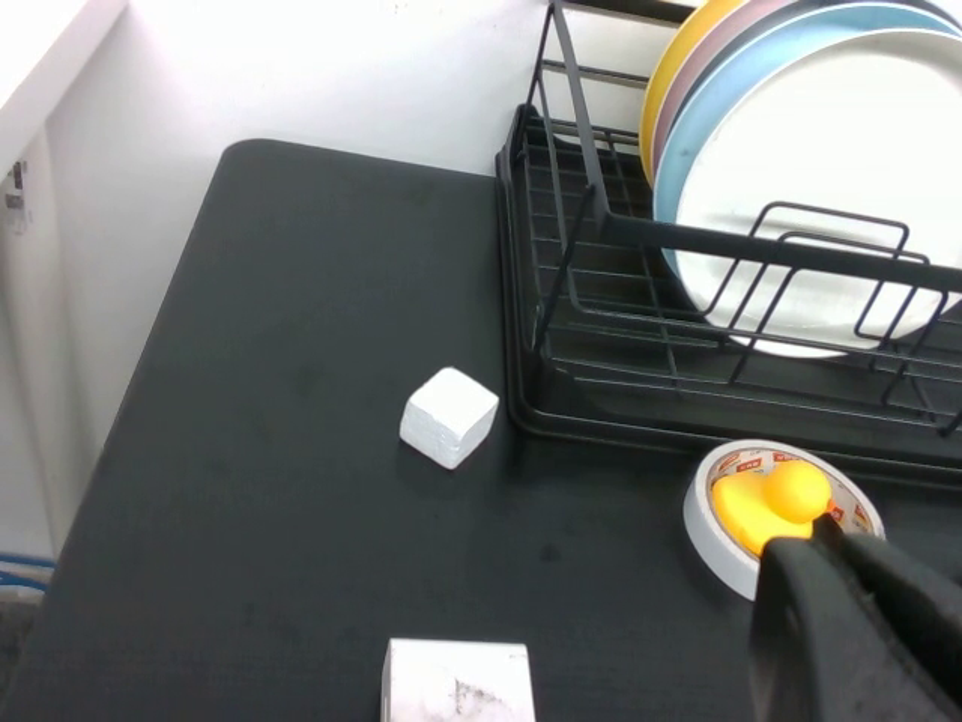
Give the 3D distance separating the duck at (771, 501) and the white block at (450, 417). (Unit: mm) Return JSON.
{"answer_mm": 162}
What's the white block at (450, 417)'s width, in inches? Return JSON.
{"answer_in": 1.7}
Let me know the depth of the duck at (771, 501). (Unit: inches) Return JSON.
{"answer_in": 17.5}
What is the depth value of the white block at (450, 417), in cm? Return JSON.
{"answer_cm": 44.7}
